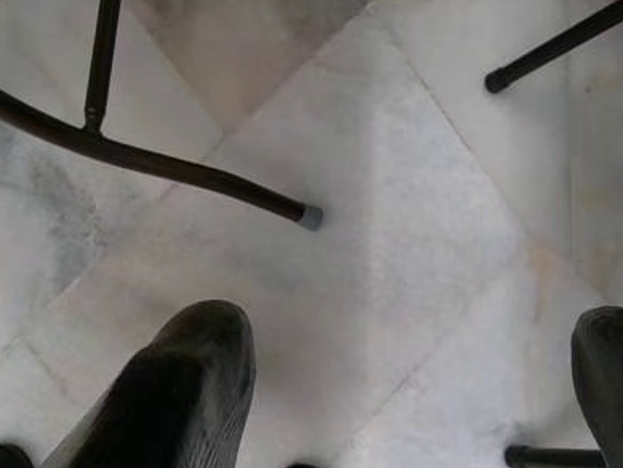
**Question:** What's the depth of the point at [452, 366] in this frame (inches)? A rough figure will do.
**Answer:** The scene depth at the point at [452, 366] is 25 in.

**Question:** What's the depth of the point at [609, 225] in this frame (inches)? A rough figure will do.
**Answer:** The scene depth at the point at [609, 225] is 27 in.

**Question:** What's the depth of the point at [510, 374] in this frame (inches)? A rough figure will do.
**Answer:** The scene depth at the point at [510, 374] is 25 in.

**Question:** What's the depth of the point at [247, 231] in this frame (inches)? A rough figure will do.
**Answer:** The scene depth at the point at [247, 231] is 27 in.

